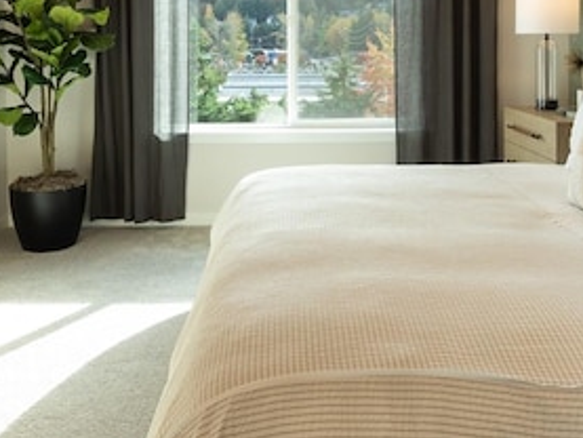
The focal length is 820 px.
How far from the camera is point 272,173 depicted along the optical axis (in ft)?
10.1

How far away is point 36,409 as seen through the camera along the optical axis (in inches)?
110

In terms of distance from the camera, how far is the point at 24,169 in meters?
5.45

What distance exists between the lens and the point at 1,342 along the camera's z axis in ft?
11.2

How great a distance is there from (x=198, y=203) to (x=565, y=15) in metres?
2.58

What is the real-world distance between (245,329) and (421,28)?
4.03 meters

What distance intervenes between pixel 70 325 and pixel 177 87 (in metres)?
2.09

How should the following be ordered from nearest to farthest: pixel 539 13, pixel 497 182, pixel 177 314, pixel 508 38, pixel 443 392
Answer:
1. pixel 443 392
2. pixel 497 182
3. pixel 177 314
4. pixel 539 13
5. pixel 508 38

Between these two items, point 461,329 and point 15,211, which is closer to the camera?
point 461,329

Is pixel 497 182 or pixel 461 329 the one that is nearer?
pixel 461 329

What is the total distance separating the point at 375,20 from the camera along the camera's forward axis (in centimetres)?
543

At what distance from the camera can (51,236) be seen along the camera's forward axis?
4784 millimetres

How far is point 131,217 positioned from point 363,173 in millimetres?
2612

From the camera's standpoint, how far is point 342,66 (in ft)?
18.0

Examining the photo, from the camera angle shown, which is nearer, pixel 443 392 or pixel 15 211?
pixel 443 392

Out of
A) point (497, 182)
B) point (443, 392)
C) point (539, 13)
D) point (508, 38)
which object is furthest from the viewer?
point (508, 38)

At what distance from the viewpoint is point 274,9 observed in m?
5.44

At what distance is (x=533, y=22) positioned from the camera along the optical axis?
4.49 m

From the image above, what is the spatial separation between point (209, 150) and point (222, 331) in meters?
4.00

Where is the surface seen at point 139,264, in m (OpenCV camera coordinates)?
(-0.84, 0.24, 4.56)

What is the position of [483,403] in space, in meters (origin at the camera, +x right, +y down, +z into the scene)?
(0.29, 0.27, 1.27)

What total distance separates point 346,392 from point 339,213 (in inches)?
45.4

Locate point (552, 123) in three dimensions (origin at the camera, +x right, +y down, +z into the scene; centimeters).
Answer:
(132, -49, 412)
